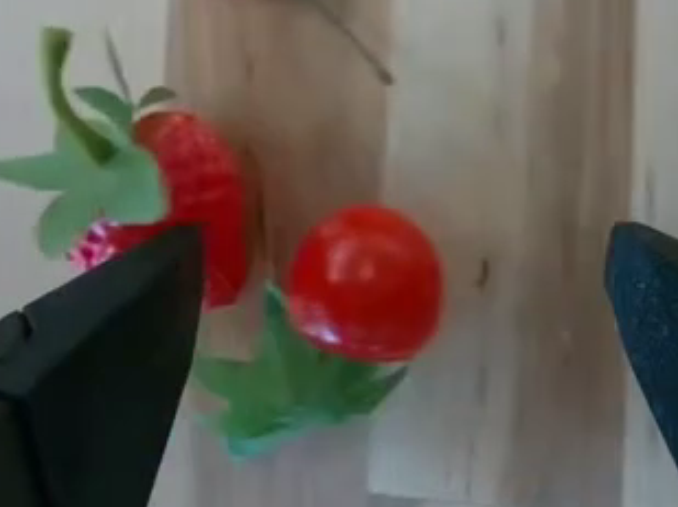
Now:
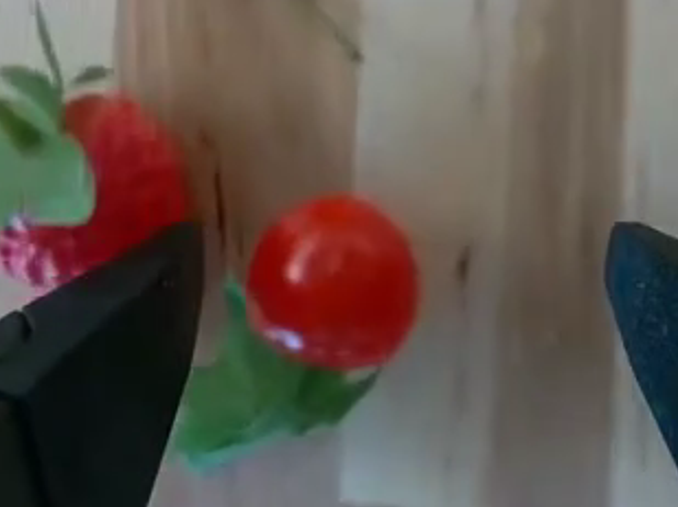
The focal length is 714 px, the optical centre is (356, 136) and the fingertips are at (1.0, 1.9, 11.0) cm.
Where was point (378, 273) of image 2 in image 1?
[407, 275]
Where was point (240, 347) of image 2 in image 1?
[276, 343]
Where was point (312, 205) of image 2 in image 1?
[346, 213]
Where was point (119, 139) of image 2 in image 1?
[187, 152]
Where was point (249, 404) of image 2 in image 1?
[285, 396]
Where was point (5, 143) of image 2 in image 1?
[85, 157]
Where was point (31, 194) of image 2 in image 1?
[109, 201]
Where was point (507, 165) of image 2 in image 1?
[525, 180]
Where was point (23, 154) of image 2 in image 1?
[100, 166]
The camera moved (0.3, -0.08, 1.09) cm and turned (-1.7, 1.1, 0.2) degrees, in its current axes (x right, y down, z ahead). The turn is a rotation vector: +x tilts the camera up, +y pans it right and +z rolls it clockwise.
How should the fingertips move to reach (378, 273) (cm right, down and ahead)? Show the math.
In image 1: (407, 275)
Lens distortion: small
With the camera's turn undone = (407, 275) rotated by (1.7, -1.1, -0.2) degrees = (393, 253)
Parallax in y = 253 - 273 = -20 px
Pixels from centre = 253 - 136 = 117 px
Depth = (focal length × move down - pixels from centre × move ahead) / parallax = (714 × (-0.08) - 117 × 1.09) / (-20) = (-57.12 - 127.53) / (-20) = -184.65 / (-20) = 9.2 cm
Right of the camera = (x - centre x) × depth / focal length = (378 - 356) × 9.2 / 714 = 0.3 cm
Down from the camera = (y - centre y) × depth / focal length = (273 - 136) × 9.2 / 714 = 1.8 cm
From the fingertips = (right, down, depth) - fingertips = (0.3, 1.8, 9.2) - (1.0, 1.9, 11.0) = (-0.7, -0.1, -1.8) cm
Would the fingertips close on that exact spot? yes
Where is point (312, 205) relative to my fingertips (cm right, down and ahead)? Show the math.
In image 1: (346, 213)
Lens distortion: small
With the camera's turn undone = (346, 213) rotated by (1.7, -1.1, -0.2) degrees = (333, 192)
Parallax in x = 333 - 312 = 21 px
Pixels from centre = 333 - 356 = -23 px
Depth = (focal length × move right - pixels from centre × move ahead) / parallax = (714 × 0.3 - (-23) × 1.09) / 21 = (214.2 - (-25.07)) / 21 = 239.27 / 21 = 11.4 cm
Right of the camera = (x - centre x) × depth / focal length = (312 - 356) × 11.4 / 714 = -0.7 cm
Down from the camera = (y - centre y) × depth / focal length = (205 - 136) × 11.4 / 714 = 1.1 cm
From the fingertips = (right, down, depth) - fingertips = (-0.7, 1.1, 11.4) - (1.0, 1.9, 11.0) = (-1.7, -0.8, 0.4) cm
Would the fingertips close on that exact spot? maybe
